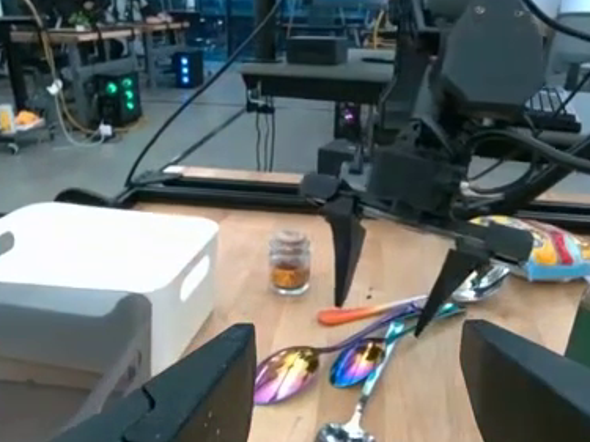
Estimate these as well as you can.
Tell me the width of the small orange-filled jar in the real world. Roughly is fine.
4 centimeters

How far is the small orange-filled jar from me, looking through this camera? Roughly is fine.
49 centimeters

How long is the small orange-filled jar, as best you can tell? Roughly is fine.
6 centimeters

